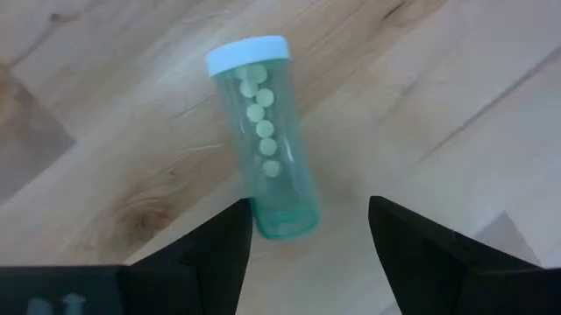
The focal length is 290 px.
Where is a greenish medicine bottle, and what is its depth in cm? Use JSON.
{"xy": [248, 62], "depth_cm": 9.5}
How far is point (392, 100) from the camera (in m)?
0.112
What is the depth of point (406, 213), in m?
0.089
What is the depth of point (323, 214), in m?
0.115
